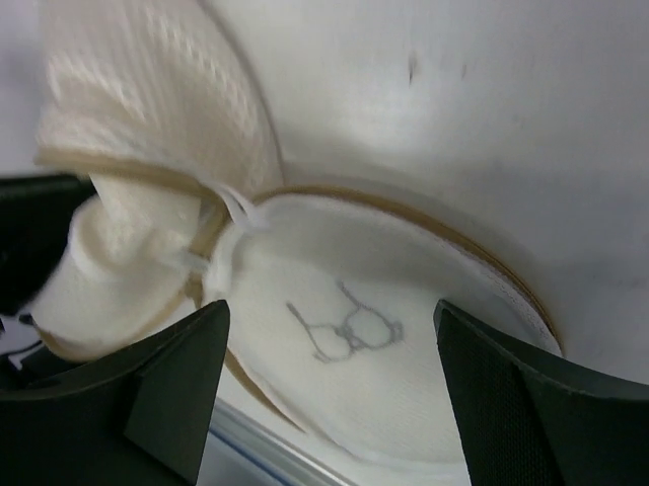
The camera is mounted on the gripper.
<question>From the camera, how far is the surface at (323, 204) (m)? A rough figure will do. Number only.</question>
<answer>0.14</answer>
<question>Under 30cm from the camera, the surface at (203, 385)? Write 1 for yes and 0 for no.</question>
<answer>1</answer>
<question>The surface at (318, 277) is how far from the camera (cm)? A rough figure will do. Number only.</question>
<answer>16</answer>
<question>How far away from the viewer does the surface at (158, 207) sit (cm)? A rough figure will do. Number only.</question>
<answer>15</answer>
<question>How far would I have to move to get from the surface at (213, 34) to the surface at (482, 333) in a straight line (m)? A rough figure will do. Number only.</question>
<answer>0.13</answer>
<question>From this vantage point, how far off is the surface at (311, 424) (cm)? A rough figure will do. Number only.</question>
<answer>23</answer>
